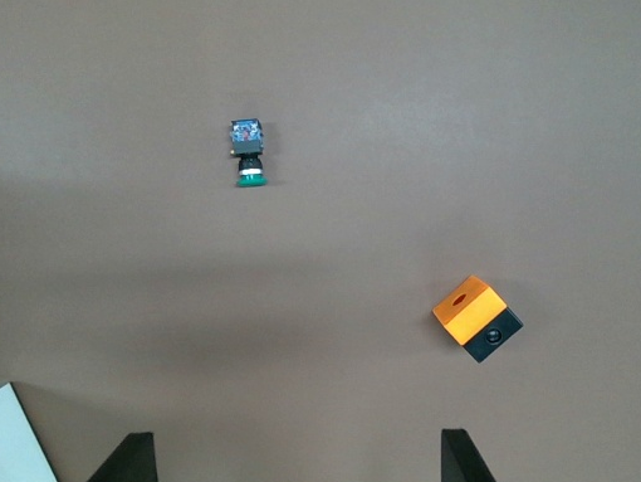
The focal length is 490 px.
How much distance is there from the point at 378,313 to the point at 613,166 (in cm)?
35.5

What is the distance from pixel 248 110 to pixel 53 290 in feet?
1.167

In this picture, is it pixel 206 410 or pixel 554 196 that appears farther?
pixel 206 410

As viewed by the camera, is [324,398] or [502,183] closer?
[502,183]

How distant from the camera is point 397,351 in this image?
2.147 ft

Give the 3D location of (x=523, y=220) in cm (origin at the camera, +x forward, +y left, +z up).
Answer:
(62.6, -26.4, 2.6)

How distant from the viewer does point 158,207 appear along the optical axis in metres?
0.637

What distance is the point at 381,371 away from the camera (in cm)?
65.9

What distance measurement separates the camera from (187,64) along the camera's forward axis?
2.010ft

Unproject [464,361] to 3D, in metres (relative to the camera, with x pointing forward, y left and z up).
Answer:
(0.653, -0.197, -0.165)

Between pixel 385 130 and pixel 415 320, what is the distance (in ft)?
0.826

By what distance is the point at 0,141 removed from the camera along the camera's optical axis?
2.074ft

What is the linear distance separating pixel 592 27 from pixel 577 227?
245 mm

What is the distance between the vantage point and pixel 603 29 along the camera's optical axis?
59.2 centimetres

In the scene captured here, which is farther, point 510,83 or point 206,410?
point 206,410

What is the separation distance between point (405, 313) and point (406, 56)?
32.8cm

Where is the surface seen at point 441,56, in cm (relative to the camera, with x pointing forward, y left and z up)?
(60.2, -14.9, 22.7)

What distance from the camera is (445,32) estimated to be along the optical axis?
0.599 m

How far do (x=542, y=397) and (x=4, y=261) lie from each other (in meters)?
0.754

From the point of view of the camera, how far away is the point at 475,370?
2.148ft

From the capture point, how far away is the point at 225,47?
609mm
